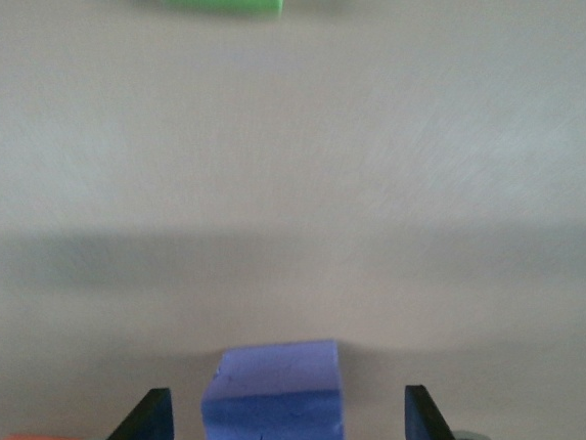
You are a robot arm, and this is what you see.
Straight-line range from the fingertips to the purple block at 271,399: 10 millimeters.
